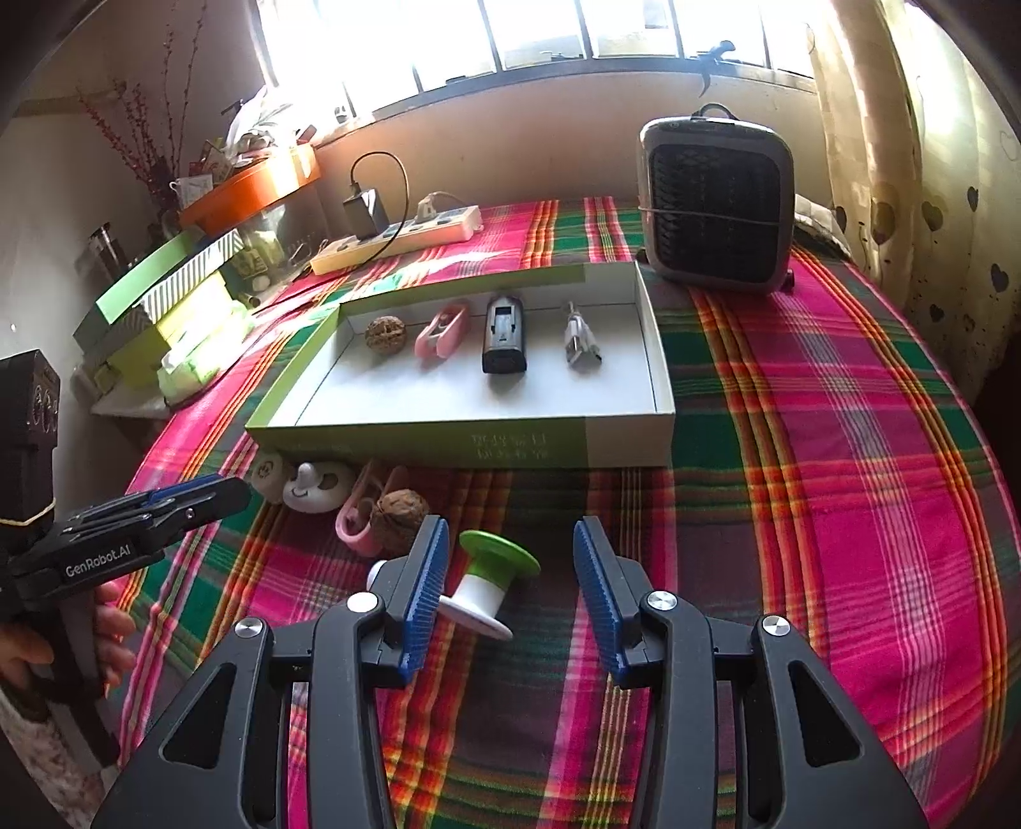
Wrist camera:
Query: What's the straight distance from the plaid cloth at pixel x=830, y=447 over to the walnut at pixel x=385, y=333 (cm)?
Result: 29.2 centimetres
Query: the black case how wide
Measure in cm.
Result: 2.5 centimetres
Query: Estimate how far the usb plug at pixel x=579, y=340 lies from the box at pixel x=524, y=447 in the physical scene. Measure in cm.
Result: 8.8 centimetres
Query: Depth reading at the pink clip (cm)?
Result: 26.9 centimetres
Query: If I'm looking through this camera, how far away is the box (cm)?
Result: 17.5 centimetres
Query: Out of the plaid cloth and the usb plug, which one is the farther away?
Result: the usb plug
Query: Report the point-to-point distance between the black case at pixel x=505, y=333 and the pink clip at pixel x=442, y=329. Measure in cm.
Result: 5.7 centimetres
